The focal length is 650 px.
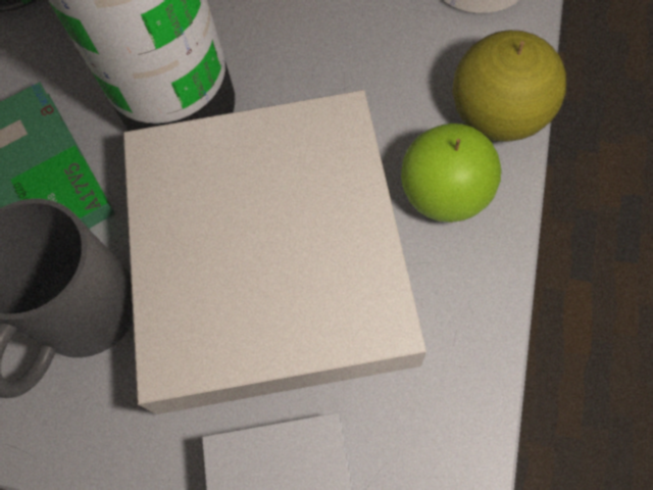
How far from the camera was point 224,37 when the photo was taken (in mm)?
523

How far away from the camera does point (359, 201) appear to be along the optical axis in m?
0.413

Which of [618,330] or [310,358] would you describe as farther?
[618,330]

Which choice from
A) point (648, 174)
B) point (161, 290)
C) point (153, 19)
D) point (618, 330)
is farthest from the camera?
point (648, 174)

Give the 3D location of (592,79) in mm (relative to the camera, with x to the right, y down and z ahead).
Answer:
(638, -398, 1552)

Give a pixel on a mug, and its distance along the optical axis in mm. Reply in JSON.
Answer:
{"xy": [43, 274], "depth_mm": 436}

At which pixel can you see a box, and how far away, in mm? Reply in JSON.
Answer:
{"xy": [264, 255], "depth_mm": 402}

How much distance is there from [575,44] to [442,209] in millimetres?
1386

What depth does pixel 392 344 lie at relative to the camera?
37.6 cm

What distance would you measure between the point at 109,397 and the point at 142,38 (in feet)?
0.730

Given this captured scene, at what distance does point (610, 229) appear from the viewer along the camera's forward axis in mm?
1398

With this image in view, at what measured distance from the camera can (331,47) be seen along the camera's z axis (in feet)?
1.681

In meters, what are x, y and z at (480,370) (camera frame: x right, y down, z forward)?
(0.097, 0.079, 0.406)

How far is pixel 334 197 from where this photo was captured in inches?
16.35

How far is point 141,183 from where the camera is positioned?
42.8 centimetres

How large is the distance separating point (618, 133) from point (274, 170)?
129.5 centimetres

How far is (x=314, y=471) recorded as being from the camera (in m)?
0.360

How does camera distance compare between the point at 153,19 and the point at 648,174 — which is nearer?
the point at 153,19

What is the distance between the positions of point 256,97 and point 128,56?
13.2cm
